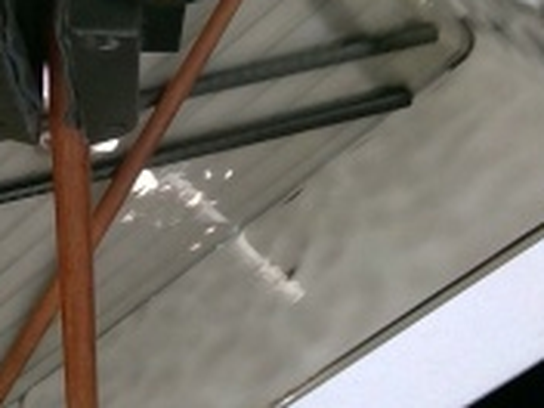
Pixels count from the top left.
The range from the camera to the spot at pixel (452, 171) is 0.212 m.
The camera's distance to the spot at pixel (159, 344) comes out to 0.239 m.
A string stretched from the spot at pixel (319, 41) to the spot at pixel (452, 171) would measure 0.056 m.
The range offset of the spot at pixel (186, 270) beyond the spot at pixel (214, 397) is 0.043 m.
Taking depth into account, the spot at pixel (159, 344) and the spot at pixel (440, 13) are 0.145 m apart.
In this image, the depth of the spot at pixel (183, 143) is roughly 0.222 m.
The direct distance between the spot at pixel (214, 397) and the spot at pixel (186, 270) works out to 0.056 m.
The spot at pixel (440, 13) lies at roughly 0.225 m from the camera.
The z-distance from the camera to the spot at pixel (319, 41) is 0.219 m.
